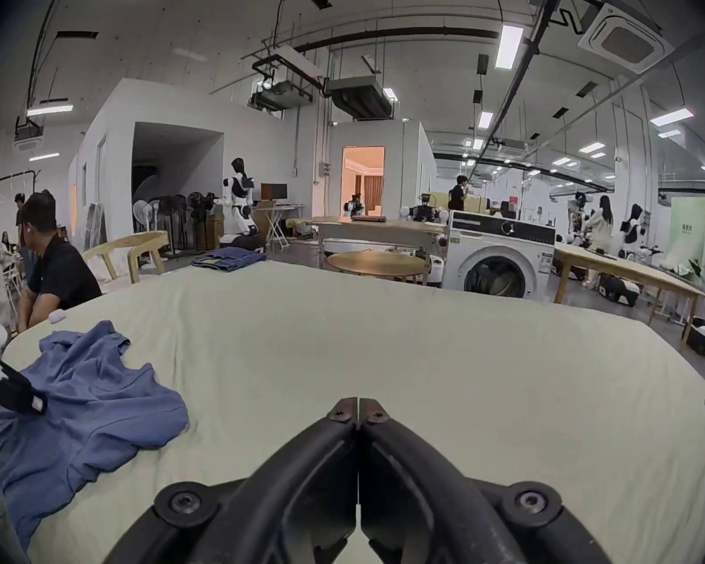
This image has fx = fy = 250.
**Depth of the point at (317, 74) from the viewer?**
~3.65 meters.

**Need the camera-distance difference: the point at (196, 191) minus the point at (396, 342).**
~3.61 meters.

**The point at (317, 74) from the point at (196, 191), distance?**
~3.23 meters.

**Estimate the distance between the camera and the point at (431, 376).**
~0.38 meters.

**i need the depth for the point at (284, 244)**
~4.77 meters.

